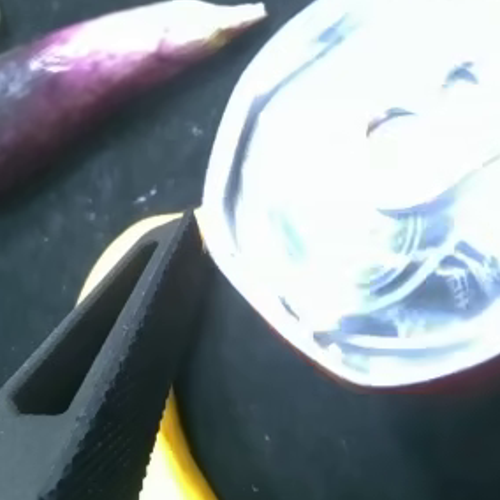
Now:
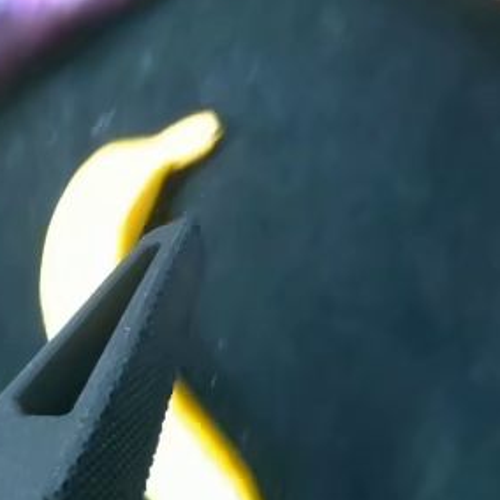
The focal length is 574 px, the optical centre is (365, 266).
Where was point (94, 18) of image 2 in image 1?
[146, 87]
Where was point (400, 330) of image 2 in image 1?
[481, 425]
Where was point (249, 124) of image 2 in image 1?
hidden
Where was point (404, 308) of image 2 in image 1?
[484, 398]
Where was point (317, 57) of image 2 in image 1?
hidden
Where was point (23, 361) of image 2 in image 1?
hidden
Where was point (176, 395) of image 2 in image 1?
out of view
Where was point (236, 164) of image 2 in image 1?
hidden
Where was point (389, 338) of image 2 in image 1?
[468, 436]
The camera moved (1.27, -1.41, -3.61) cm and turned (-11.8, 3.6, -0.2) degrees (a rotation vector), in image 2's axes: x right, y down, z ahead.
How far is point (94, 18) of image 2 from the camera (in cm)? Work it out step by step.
In image 1: (146, 87)
Lens distortion: small
With the camera's turn undone = (146, 87) rotated by (11.8, -3.6, 0.2) degrees = (81, -62)
Disparity in y = -62 − 18 = -80 px
Pixels from centre = -62 − 266 = -328 px
Depth = (focal length × move down − pixels from centre × move ahead) ÷ disparity = (574 × (-1.41) − (-328) × (-3.61)) ÷ (-80) = (-809.34 − 1184.08) ÷ (-80) = -1993.42 ÷ (-80) = 24.9 cm
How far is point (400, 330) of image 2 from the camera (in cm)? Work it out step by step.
In image 1: (481, 425)
Lens distortion: small
With the camera's turn undone = (481, 425) rotated by (11.8, -3.6, 0.2) degrees = (440, 302)
Disparity in x = 440 − 400 = 40 px
Pixels from centre = 440 − 365 = 75 px
Depth = (focal length × move right − pixels from centre × move ahead) ÷ disparity = (574 × 1.27 − 75 × (-3.61)) ÷ 40 = (728.98 − (-270.75)) ÷ 40 = 999.73 ÷ 40 = 25.0 cm
